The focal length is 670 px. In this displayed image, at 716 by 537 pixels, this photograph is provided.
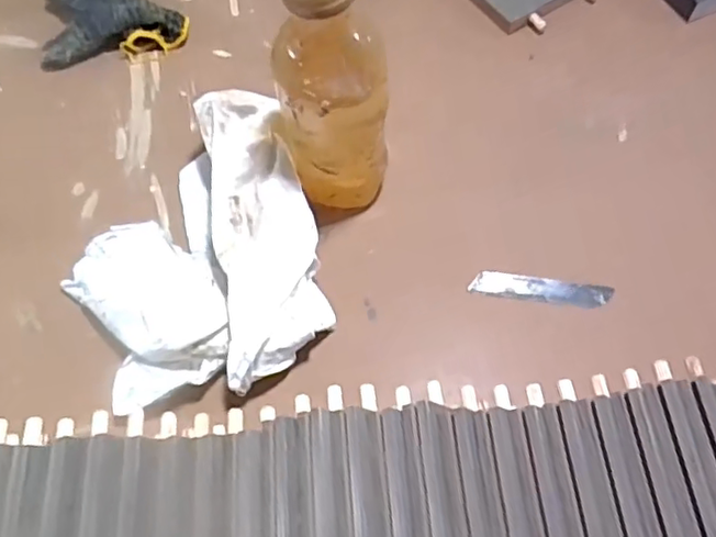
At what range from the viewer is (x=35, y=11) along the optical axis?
2.028 feet

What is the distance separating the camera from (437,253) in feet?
1.83

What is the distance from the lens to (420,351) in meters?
0.55

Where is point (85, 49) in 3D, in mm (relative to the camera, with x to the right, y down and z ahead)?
(-237, -191, 574)

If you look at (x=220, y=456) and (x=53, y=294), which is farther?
(x=53, y=294)

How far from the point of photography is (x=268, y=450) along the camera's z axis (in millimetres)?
340

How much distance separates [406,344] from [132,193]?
0.822ft

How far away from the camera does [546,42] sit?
23.13 inches

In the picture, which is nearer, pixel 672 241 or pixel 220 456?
pixel 220 456

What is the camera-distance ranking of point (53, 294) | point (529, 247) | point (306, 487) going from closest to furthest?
point (306, 487) < point (53, 294) < point (529, 247)

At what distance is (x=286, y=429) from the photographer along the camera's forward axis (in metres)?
0.34

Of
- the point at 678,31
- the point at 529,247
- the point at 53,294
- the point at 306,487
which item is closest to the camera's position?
the point at 306,487

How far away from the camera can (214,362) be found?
44.4 centimetres

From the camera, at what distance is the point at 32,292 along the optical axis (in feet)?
1.62

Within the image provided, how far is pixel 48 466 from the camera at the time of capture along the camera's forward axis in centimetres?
34.0

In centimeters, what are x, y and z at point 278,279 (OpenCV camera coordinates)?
(-5.2, 0.7, 44.1)

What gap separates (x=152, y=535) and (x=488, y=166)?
1.223ft

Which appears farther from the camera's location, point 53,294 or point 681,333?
point 681,333

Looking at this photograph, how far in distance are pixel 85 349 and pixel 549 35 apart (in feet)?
1.53

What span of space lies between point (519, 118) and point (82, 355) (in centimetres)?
38.7

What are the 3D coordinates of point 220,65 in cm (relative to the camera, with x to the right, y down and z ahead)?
(-12.2, -18.2, 58.8)

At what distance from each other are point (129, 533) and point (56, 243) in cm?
26.5

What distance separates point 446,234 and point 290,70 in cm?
22.1
